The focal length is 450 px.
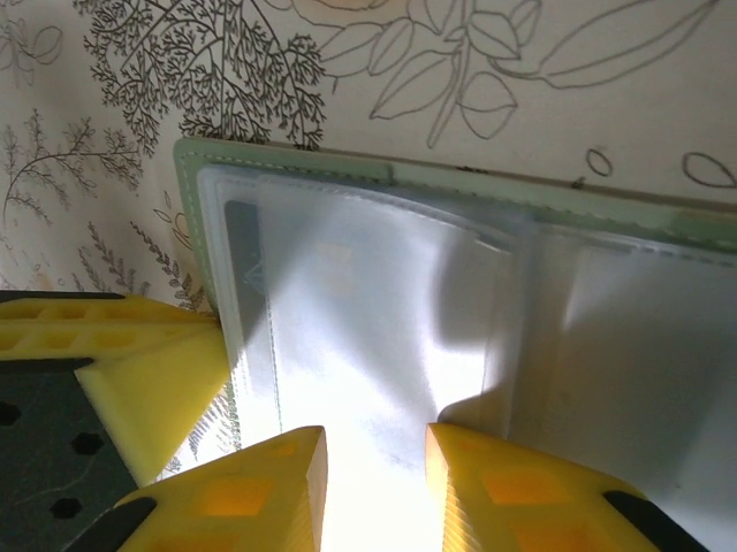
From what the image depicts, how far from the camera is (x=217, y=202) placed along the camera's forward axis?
0.108 meters

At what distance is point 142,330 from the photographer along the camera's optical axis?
116 mm

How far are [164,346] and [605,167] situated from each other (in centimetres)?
10.3

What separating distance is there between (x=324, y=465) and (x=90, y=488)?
5.8 cm

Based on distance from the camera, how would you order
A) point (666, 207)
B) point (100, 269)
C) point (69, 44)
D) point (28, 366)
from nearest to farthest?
point (666, 207) → point (28, 366) → point (69, 44) → point (100, 269)

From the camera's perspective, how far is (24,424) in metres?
0.094

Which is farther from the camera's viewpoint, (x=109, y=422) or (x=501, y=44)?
(x=109, y=422)

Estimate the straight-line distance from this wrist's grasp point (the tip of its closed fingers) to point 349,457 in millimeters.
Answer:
26

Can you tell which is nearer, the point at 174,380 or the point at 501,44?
the point at 501,44

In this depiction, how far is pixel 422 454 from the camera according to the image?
10.1cm

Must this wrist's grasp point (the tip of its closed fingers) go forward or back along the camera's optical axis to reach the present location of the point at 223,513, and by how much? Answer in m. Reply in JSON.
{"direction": "back", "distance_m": 0.032}

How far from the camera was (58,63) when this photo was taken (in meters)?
0.132

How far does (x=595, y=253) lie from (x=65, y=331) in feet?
0.392

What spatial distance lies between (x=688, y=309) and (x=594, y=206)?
2.0cm

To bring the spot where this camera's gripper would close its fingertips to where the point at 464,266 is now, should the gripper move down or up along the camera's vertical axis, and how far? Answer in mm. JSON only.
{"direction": "up", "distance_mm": 37}

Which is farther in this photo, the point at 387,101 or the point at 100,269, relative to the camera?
the point at 100,269

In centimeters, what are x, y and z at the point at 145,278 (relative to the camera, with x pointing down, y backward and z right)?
(0.1, -15.1, -7.7)

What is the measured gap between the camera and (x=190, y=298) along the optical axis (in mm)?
140

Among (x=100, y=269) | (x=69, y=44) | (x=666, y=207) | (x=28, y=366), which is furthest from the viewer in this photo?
(x=100, y=269)

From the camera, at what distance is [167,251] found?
137 mm

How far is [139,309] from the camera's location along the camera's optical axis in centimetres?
13.1

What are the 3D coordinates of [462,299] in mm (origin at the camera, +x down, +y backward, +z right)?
(4, -80, 16)

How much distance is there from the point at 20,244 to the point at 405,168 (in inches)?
8.18

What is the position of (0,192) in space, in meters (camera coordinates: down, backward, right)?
(-0.036, -0.193, -0.161)

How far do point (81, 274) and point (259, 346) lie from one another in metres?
0.107

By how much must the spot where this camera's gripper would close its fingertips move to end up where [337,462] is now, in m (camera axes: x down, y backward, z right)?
(0.015, -0.027, -0.010)

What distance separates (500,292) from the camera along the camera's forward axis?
0.076 metres
